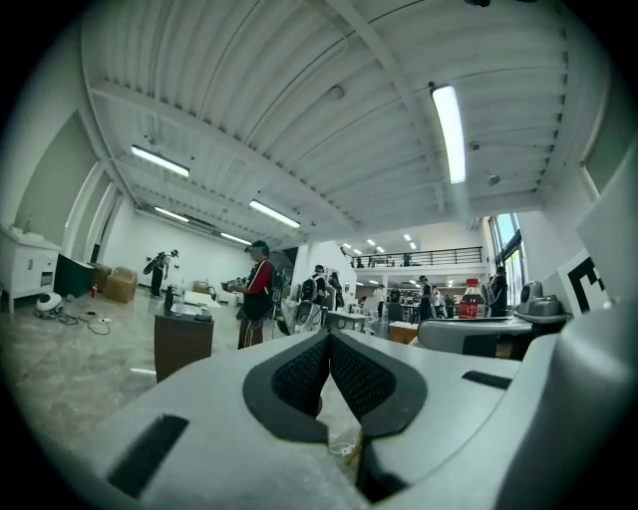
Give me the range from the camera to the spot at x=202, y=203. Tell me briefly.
About 3.43 m from the camera.
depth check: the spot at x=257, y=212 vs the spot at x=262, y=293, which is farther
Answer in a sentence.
The spot at x=257, y=212 lies farther out.
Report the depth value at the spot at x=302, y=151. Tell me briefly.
1.80 m from the camera.
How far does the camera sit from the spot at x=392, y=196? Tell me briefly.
2.42 m, roughly.
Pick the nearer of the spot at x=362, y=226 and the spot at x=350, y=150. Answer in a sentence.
It looks like the spot at x=350, y=150 is nearer.
